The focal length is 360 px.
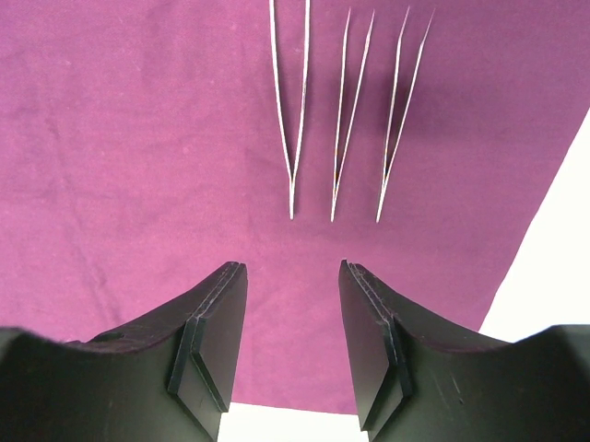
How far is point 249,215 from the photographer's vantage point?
0.240 m

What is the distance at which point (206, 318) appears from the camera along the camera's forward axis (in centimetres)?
8.7

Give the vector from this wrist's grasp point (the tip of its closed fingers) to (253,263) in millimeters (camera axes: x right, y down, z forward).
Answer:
(-25, 13, 113)

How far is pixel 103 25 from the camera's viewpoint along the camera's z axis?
0.184 meters

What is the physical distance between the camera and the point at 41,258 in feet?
0.909

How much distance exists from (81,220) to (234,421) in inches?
10.83

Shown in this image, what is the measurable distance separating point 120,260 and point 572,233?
1.025ft

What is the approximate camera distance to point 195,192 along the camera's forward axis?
234 millimetres

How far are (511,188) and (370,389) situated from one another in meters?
0.175

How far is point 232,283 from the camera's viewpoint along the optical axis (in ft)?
0.396

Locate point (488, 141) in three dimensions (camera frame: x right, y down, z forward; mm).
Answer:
(108, -44, 200)

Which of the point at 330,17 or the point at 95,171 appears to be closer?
the point at 330,17

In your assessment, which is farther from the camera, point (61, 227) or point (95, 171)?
point (61, 227)

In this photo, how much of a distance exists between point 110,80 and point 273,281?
16.6cm

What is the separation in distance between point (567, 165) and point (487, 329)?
0.463 ft

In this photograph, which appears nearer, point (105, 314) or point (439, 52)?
point (439, 52)

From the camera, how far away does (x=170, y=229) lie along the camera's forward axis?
0.826 feet

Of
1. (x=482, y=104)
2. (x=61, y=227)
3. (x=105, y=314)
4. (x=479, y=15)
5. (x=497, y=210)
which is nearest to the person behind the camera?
(x=479, y=15)

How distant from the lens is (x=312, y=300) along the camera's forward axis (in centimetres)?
27.8

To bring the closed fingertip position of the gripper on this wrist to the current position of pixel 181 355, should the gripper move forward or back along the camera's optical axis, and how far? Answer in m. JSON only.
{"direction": "back", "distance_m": 0.080}

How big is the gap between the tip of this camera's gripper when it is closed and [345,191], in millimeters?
90

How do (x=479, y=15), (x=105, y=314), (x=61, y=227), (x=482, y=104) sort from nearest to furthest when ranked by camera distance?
(x=479, y=15)
(x=482, y=104)
(x=61, y=227)
(x=105, y=314)

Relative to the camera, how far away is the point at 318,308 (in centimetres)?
28.3

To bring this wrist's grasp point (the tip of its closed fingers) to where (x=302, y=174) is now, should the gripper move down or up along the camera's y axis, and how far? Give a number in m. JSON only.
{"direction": "up", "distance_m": 0.046}

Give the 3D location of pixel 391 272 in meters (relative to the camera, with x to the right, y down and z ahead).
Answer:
(0.069, 0.037, 0.256)

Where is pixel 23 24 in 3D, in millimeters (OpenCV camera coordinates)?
(-140, -102, 187)

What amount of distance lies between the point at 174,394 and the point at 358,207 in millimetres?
180
